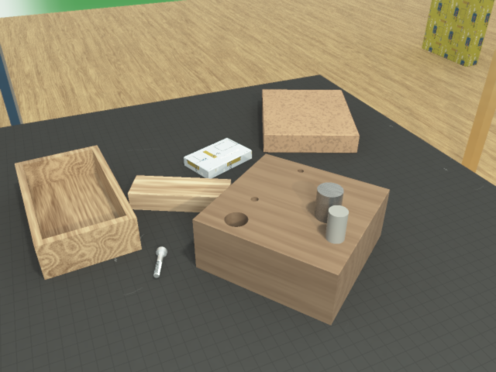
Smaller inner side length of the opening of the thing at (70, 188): 71 millimeters
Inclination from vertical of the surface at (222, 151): 90 degrees
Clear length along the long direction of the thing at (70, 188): 135 millimeters
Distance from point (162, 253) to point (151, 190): 84 millimeters
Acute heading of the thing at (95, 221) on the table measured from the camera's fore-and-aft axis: 28 degrees
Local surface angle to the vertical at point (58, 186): 89 degrees
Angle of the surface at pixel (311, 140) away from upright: 0 degrees
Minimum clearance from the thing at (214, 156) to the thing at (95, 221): 90 millimeters
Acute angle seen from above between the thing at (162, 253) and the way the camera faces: 0 degrees
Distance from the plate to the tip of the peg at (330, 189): 26 millimeters
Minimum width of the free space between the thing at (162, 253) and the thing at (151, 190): 65 millimeters
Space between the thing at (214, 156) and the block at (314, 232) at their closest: 66 millimeters
